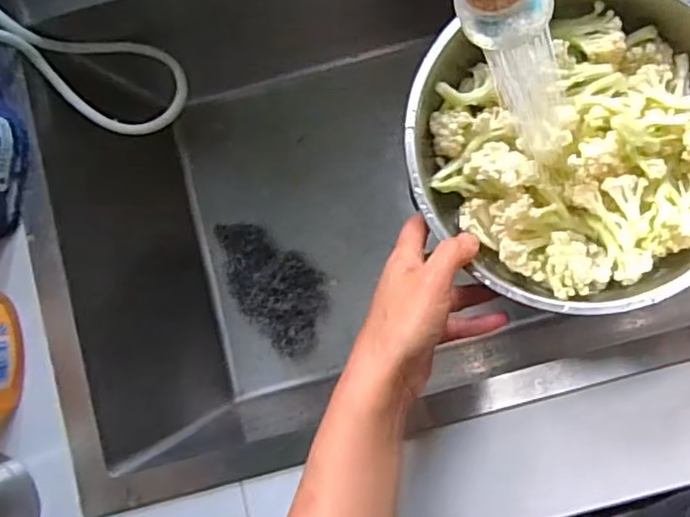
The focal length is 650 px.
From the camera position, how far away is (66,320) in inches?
21.32

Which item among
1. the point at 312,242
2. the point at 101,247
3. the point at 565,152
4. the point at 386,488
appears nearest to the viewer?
the point at 386,488

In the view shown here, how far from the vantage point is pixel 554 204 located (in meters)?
0.440

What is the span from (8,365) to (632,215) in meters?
0.456

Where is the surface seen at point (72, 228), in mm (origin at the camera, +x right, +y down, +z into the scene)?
(-205, -26, 563)

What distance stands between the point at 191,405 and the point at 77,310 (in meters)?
0.154

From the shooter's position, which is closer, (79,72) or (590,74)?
(590,74)

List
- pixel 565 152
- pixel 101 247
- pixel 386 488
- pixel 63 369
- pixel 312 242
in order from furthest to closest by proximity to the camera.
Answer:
pixel 312 242 → pixel 101 247 → pixel 63 369 → pixel 565 152 → pixel 386 488

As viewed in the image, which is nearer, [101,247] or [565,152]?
[565,152]

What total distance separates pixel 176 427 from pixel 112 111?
281mm

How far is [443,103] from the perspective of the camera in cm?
46.4

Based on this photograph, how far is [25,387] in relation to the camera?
0.552 metres

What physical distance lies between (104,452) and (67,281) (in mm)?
129

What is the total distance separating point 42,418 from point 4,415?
0.025m

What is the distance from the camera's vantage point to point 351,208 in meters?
0.738

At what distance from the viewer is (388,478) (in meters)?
0.369

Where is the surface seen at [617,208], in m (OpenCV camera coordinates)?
(0.193, -0.036, 0.432)

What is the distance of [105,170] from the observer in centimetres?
62.5

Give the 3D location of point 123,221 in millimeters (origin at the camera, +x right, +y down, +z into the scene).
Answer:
(-191, -35, 637)

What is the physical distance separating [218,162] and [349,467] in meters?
0.464

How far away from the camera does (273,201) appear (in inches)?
29.37

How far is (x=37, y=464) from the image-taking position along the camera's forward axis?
550 millimetres

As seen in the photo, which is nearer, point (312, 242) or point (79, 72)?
point (79, 72)
